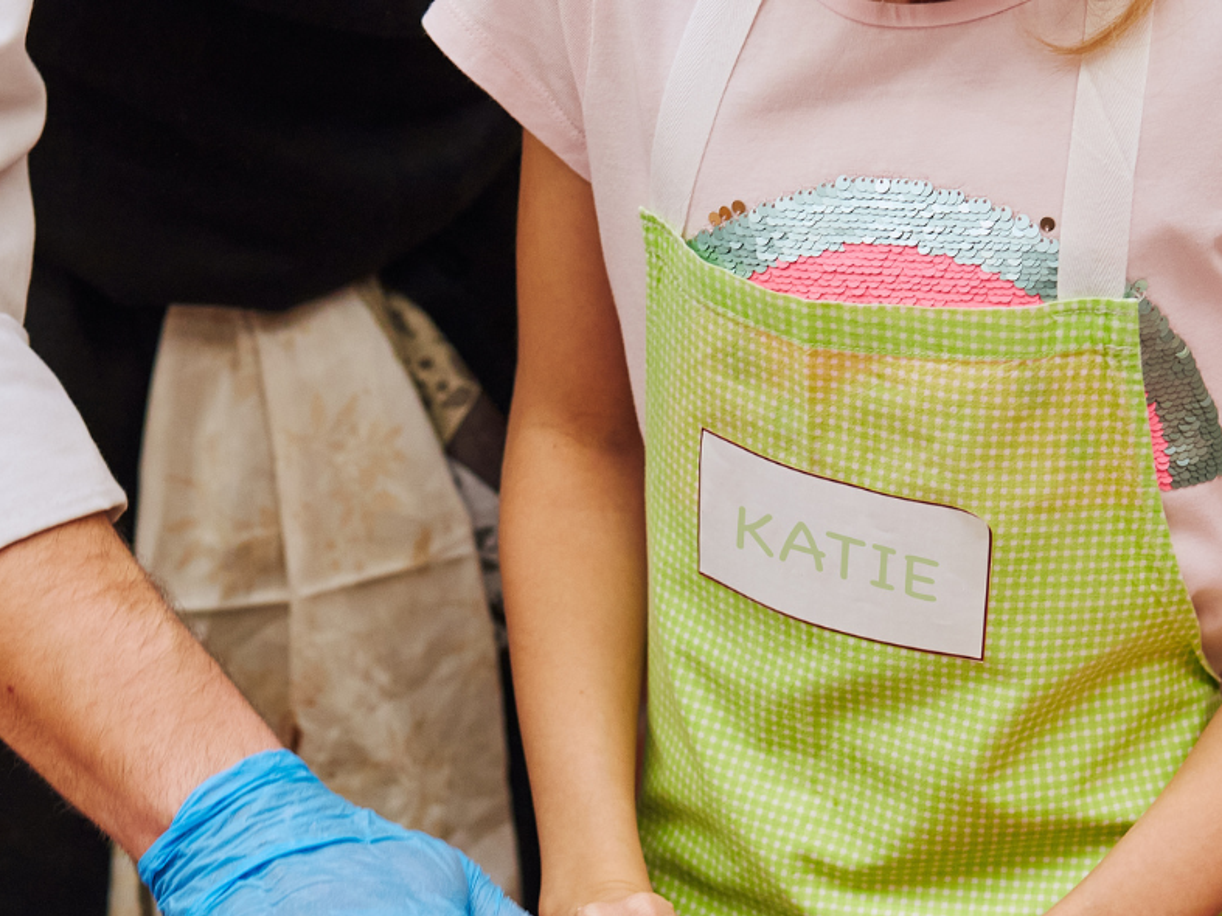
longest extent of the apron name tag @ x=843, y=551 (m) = 0.14
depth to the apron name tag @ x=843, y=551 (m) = 1.26
